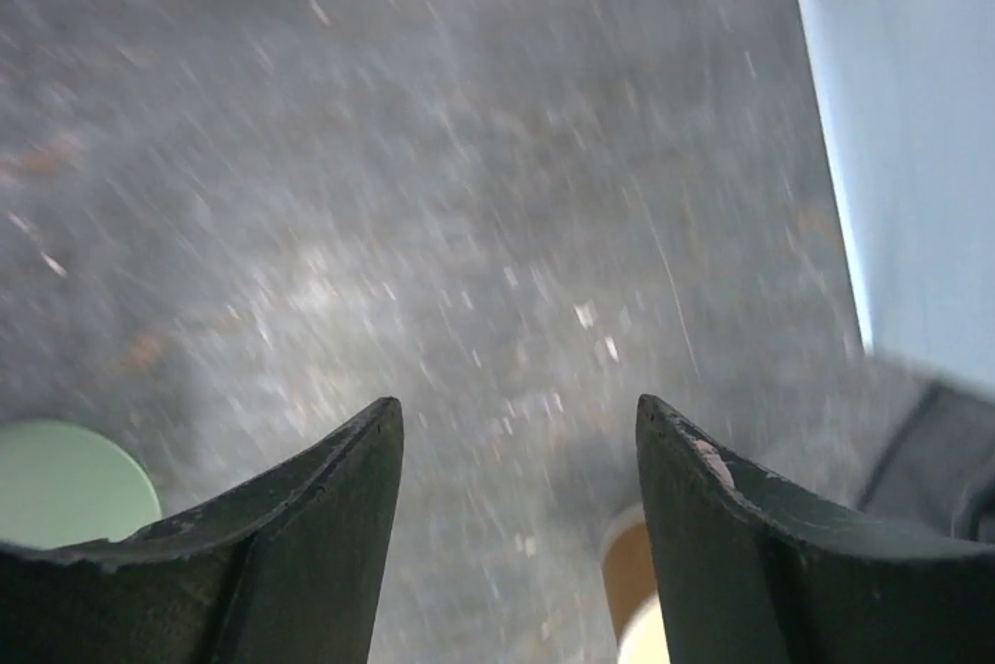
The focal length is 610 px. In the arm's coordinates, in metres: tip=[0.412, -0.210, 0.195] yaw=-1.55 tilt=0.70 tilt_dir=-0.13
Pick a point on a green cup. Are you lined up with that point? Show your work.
Green cup: at (37, 482)
Spot straight below the gripper: (478, 305)
Offset right in the picture ≈ -0.202 m
Offset up in the picture ≈ -0.069 m
Picture right, in the arm's axes = (cos(yaw), sin(yaw)) = (cos(-1.55), sin(-1.55)) = (0.021, -1.000)
Picture up, in the arm's axes = (-sin(yaw), cos(yaw)) = (1.000, 0.021)
Move = offset right × picture right + offset up × picture up = -0.202 × (0.021, -1.000) + (-0.069) × (1.000, 0.021) = (-0.073, 0.201) m
New position = tip + move = (0.412, -0.210) + (-0.073, 0.201) = (0.339, -0.009) m
Distance to move = √((-0.073)² + 0.201²) = 0.214 m
Lined up (within 0.02 m)? 0.214 ≥ 0.02, so no
